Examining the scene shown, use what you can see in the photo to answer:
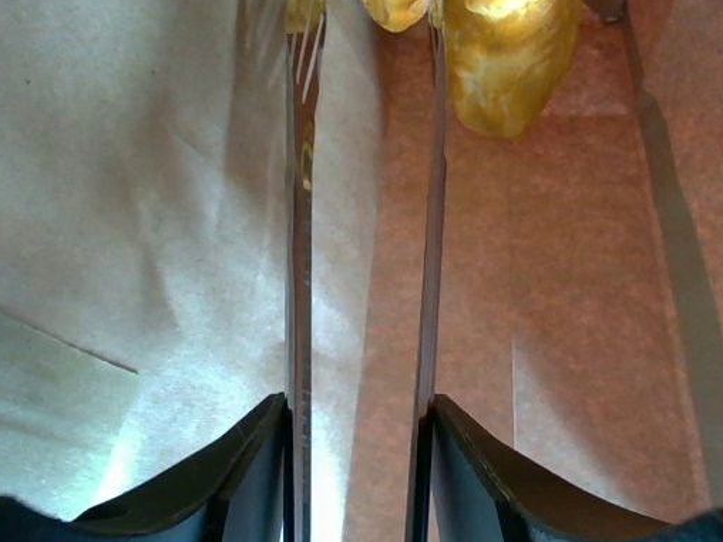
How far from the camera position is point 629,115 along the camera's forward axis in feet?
0.832

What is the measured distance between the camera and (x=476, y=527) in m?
0.081

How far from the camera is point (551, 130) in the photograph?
26.1 centimetres

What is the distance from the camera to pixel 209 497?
7.4 cm

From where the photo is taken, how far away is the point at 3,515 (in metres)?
0.035

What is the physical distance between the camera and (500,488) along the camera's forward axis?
0.077 metres

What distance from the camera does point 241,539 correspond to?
0.269ft
